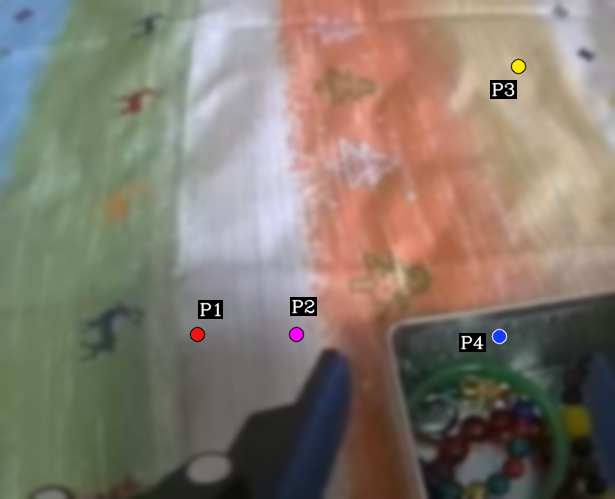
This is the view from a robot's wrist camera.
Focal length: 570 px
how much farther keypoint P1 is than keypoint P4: 5 cm
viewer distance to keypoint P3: 38 cm
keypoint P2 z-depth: 27 cm
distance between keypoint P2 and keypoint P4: 10 cm
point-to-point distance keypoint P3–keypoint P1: 29 cm
